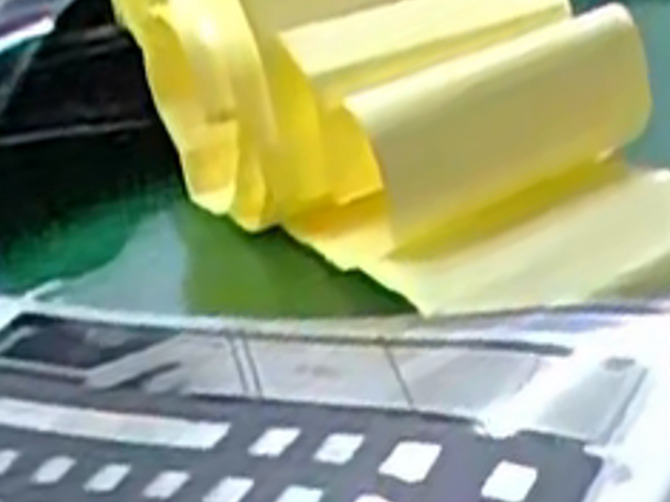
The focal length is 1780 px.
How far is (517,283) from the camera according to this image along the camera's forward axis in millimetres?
451

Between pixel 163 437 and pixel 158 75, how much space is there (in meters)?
0.133

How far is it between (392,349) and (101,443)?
75 mm

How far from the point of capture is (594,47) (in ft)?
1.546

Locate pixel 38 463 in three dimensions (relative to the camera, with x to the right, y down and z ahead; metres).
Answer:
(-0.071, 0.051, 0.428)

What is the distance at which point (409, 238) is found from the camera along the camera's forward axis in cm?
47.2

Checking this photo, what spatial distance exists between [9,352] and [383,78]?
123 mm

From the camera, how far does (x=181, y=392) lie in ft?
1.422

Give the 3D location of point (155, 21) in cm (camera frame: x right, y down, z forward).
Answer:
(-5.0, -6.4, 50.8)

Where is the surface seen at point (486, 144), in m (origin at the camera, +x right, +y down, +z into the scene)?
(0.039, -0.028, 0.465)

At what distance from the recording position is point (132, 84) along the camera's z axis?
55.9cm

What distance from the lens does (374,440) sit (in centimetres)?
38.8

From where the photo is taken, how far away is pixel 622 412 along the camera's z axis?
368 mm

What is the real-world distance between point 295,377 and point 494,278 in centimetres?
6.6

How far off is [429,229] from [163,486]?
113 mm

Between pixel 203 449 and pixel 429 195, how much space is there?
9.9cm

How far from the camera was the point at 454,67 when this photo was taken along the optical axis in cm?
47.5

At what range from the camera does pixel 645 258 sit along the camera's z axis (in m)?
0.457
